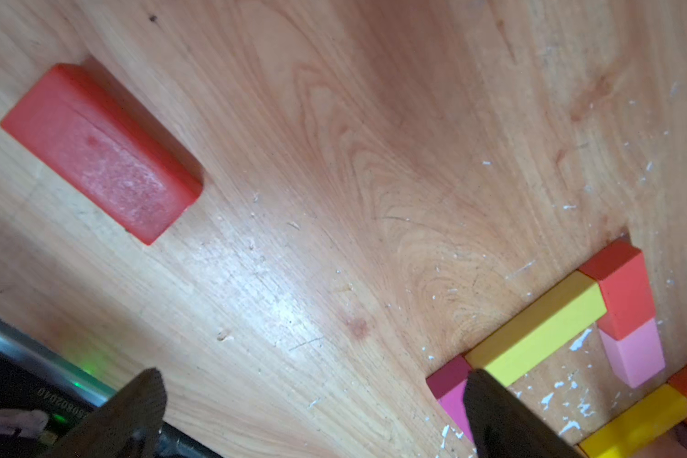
Query: whats the distance to the lone red block @ column 101, row 154 from the gripper fingers
Result: 0.104 meters
